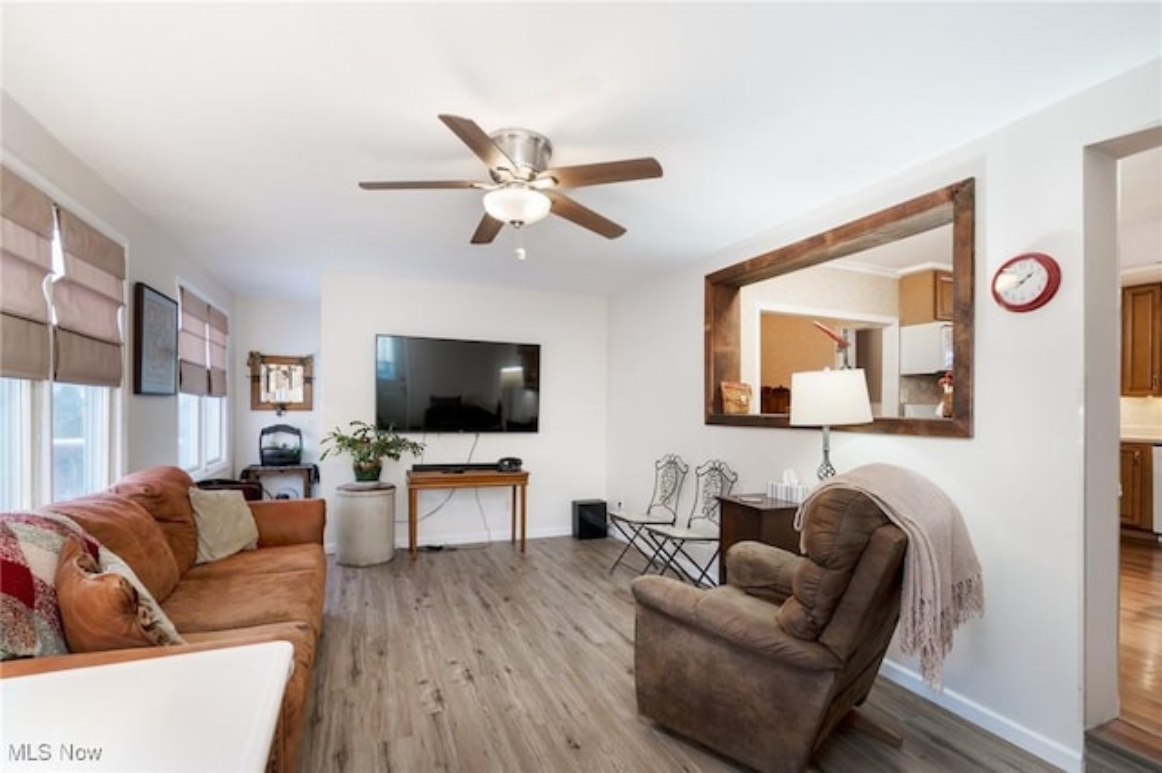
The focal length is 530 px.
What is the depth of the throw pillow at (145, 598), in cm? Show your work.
Edge pixels: (97, 544), (172, 644)
Actual span: about 34.4 cm
Span in the image = sqrt((172 - 97)^2 + (644 - 544)^2) = 125 px
Depth = focal length * actual span / span in the image = 530 * 34.4 / 125 = 145.9 cm
